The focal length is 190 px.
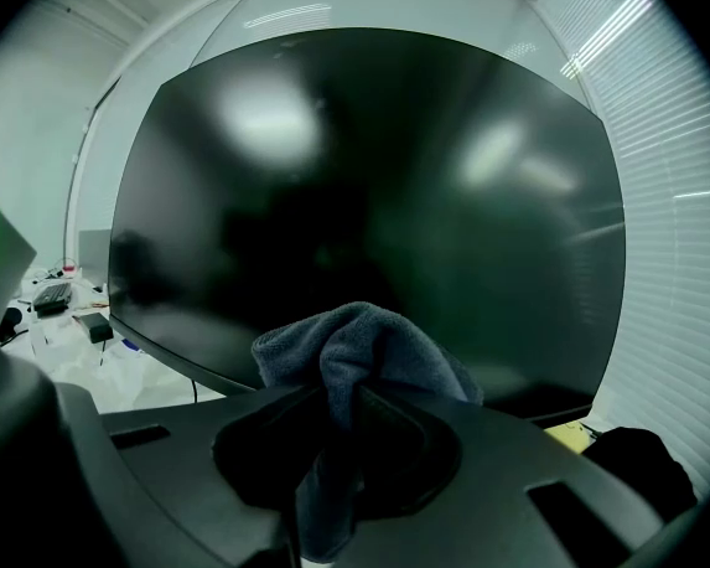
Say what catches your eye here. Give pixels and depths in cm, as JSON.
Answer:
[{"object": "monitor", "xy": [364, 192], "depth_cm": 11.1}, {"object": "grey cloth", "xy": [358, 341], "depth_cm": 9.3}]

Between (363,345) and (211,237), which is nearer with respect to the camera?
(363,345)

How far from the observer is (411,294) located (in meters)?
0.116

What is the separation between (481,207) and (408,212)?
0.167 ft

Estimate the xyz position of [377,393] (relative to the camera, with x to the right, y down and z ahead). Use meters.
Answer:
(0.011, 0.049, 0.078)

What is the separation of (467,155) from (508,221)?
0.173 ft

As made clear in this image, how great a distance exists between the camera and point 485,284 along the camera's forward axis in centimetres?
11.3

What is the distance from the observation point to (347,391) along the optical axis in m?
0.089

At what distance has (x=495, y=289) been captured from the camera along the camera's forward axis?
0.113 m

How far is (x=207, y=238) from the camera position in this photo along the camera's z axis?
0.394 feet

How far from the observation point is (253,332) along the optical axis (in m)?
0.124

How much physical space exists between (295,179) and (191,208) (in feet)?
0.322

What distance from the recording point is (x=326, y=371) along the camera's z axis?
9.1 cm

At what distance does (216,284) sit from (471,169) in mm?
203

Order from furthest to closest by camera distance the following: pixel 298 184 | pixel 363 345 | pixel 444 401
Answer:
pixel 298 184 → pixel 363 345 → pixel 444 401

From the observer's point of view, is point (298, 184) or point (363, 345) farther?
point (298, 184)

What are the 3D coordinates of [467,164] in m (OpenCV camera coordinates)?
(0.078, -0.081, 0.106)

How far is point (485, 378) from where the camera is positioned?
0.388 ft
